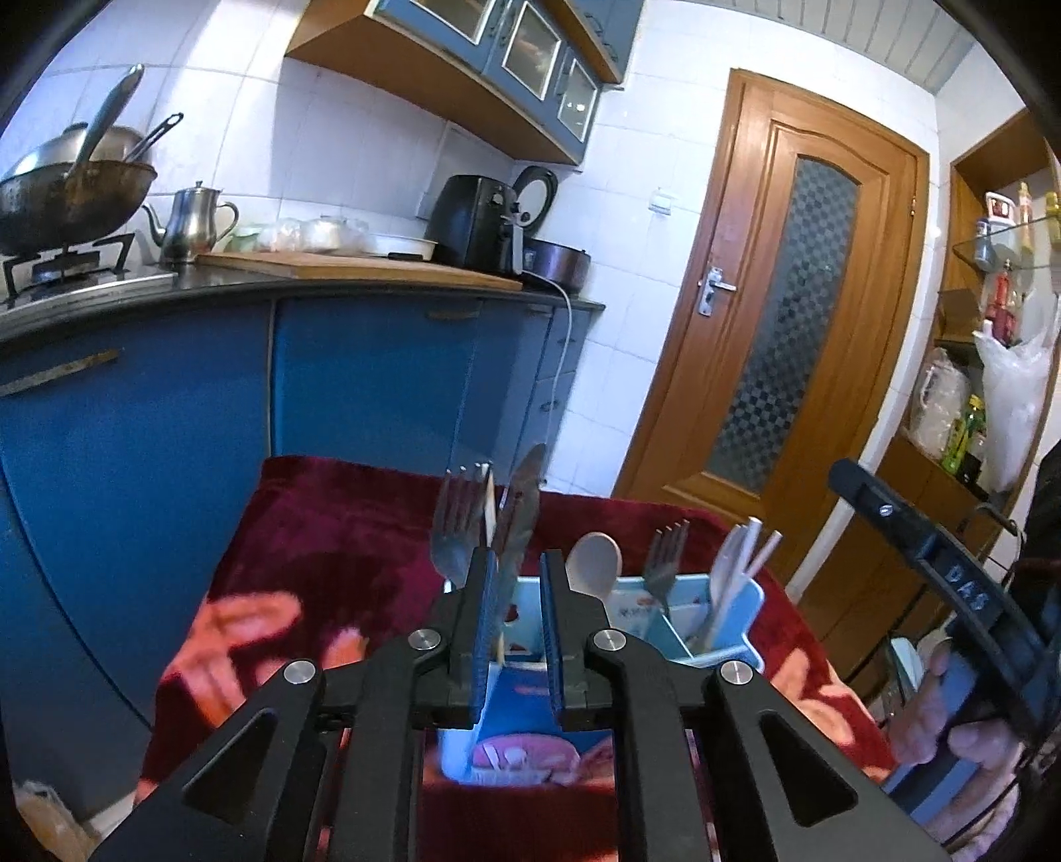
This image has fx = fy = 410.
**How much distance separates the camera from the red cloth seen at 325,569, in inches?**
11.6 inches.

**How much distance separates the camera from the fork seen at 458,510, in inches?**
6.8 inches.

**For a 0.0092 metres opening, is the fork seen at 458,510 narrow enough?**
No.

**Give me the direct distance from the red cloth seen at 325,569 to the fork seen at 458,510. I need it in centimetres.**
19.1 centimetres.

